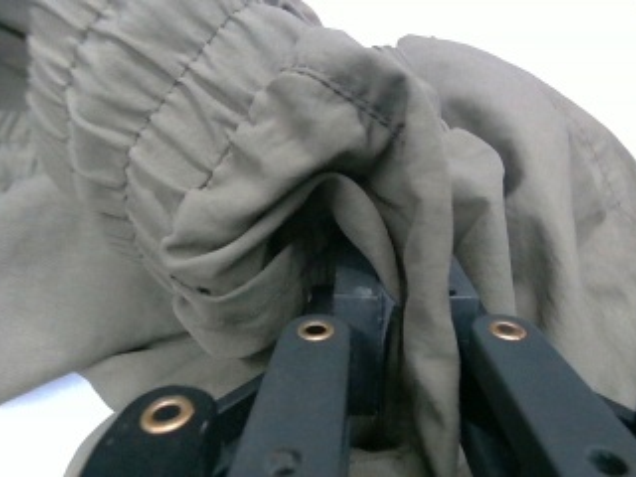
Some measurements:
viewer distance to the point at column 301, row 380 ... 5.9 cm.
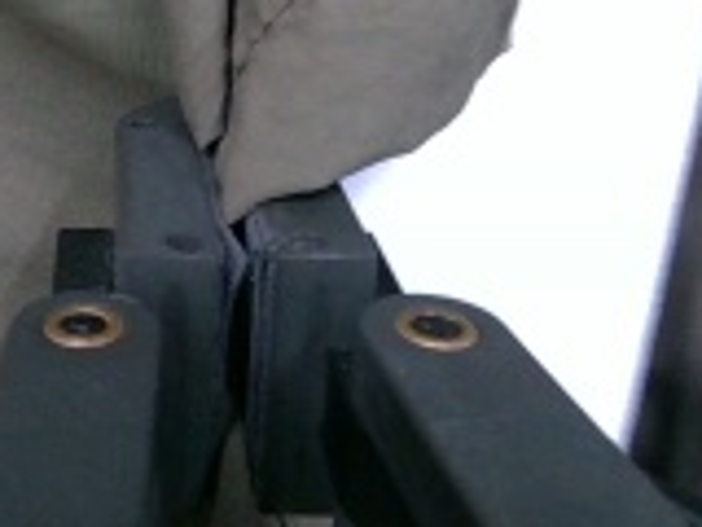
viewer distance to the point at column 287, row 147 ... 9.5 cm.
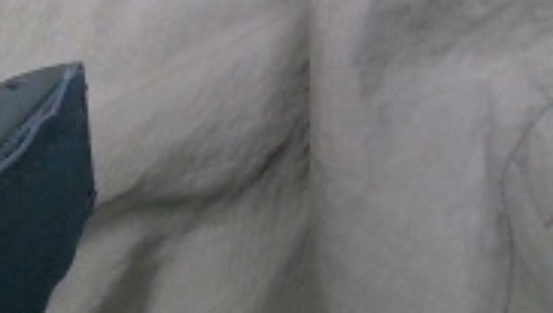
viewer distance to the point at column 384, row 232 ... 11.9 cm.
